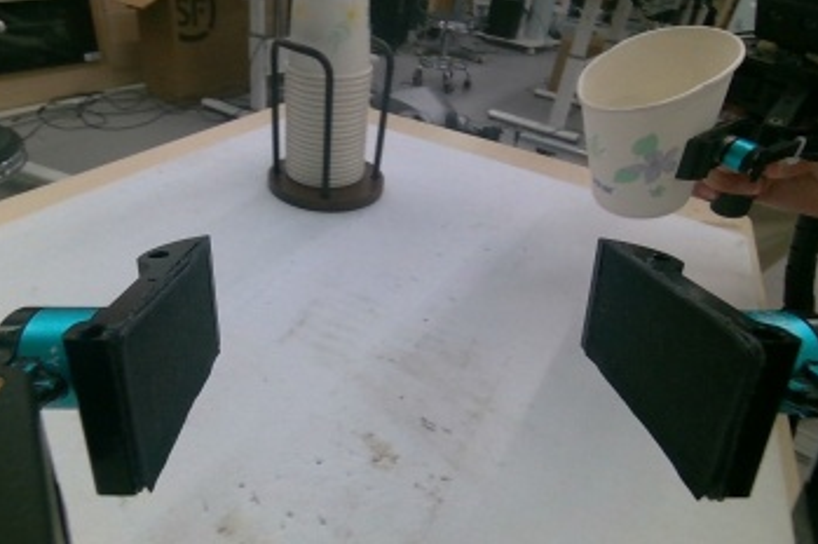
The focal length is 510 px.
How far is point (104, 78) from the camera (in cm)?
263.1
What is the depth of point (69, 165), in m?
1.92
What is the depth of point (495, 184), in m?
0.52
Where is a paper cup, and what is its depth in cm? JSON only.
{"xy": [655, 83], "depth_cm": 28.1}
